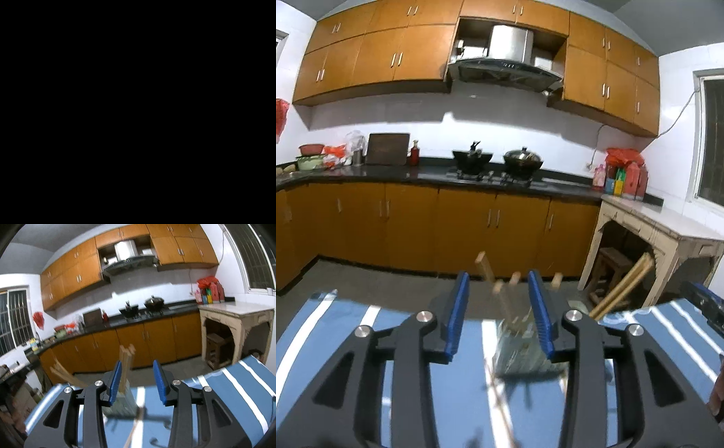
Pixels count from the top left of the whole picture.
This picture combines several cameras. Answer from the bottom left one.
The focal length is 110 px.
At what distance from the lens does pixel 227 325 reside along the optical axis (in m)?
0.67

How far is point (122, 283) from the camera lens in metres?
1.78

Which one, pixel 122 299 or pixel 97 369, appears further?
pixel 122 299

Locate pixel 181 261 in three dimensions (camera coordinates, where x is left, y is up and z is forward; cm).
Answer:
(-66.5, 113.4, 124.3)

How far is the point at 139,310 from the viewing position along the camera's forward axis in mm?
1892

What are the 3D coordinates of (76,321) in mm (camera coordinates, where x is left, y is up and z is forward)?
(1306, 307, 1980)

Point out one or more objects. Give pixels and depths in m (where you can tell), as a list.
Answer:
- loose chopstick [130,436]
- blue striped tablecloth [241,378]
- pale green slotted holder [124,403]: 0.249 m
- beige side table [238,317]

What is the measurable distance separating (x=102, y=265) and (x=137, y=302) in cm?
92.9

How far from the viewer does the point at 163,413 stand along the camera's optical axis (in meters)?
0.28

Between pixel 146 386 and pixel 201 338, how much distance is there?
1.03m

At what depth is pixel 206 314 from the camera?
3.418 feet

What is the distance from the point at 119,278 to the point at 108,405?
2.05m

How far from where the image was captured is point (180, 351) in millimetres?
1470

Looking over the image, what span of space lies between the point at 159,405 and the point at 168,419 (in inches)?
2.92

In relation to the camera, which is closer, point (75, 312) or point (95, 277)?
point (95, 277)

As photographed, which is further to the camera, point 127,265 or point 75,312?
point 75,312

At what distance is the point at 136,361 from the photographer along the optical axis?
5.169ft

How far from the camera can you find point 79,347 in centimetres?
158.4
